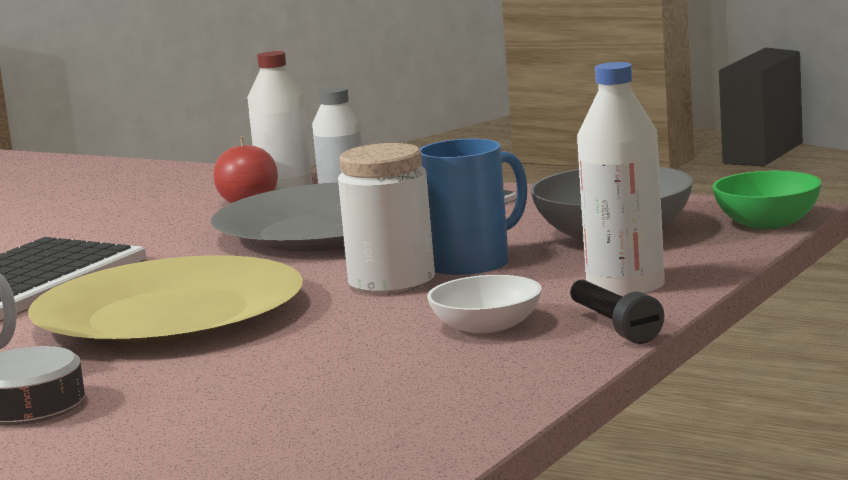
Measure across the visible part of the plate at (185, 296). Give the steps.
Real size ≈ 23.1 cm
Edge pixels: (30, 317), (302, 281)
Apparent size = √((302 - 30)² + (317 - 281)²) = 274 px
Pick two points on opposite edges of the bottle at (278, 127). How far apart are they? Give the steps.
Real size ≈ 14.6 cm
Edge pixels: (270, 51), (285, 187)
Apparent size = √((285 - 270)² + (187 - 51)²) = 137 px
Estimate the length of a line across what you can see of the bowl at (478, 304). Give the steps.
Real size ≈ 8.4 cm
Edge pixels: (432, 309), (538, 299)
Apparent size = √((538 - 432)² + (309 - 299)²) = 106 px
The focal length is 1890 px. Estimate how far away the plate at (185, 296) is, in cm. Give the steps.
Distance = focal length · real size / apparent size = 1890 · 23.1 / 274 = 159.3 cm
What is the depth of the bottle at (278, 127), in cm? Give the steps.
Distance = focal length · real size / apparent size = 1890 · 14.6 / 137 = 201.4 cm
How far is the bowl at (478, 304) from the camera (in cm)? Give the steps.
Distance = focal length · real size / apparent size = 1890 · 8.4 / 106 = 149.8 cm
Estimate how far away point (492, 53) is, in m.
5.275
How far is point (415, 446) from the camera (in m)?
1.285
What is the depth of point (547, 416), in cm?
131.9
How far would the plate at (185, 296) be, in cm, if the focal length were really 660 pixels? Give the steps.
Distance = focal length · real size / apparent size = 660 · 23.1 / 274 = 55.6 cm
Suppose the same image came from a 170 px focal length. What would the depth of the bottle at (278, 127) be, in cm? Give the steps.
Distance = focal length · real size / apparent size = 170 · 14.6 / 137 = 18.1 cm
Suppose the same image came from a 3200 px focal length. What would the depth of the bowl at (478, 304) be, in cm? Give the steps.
Distance = focal length · real size / apparent size = 3200 · 8.4 / 106 = 253.6 cm
